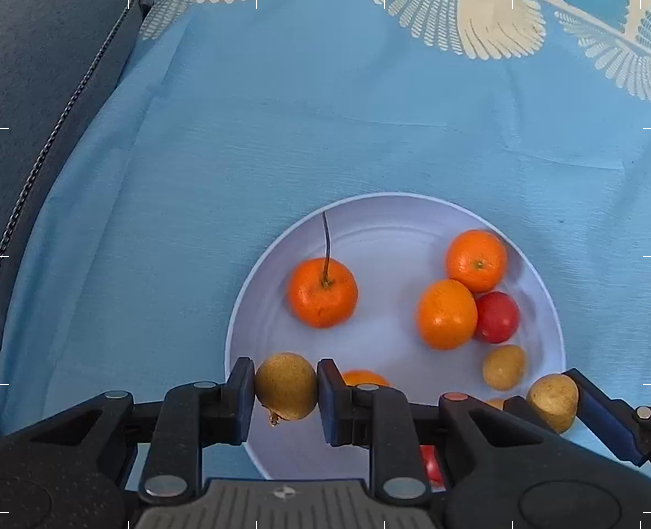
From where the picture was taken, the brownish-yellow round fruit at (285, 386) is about 13 centimetres away.
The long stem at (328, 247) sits 23 centimetres from the camera.
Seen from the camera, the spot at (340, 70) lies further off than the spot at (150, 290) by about 7 centimetres.
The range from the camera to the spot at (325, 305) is 21 centimetres.
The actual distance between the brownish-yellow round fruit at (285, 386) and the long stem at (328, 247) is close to 12 centimetres.
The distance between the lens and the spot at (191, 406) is 9 centimetres.
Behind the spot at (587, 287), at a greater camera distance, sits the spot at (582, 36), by 11 centimetres.
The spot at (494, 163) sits 28 centimetres from the camera.
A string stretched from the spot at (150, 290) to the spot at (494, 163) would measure 26 centimetres.
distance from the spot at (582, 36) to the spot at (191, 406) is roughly 53 centimetres
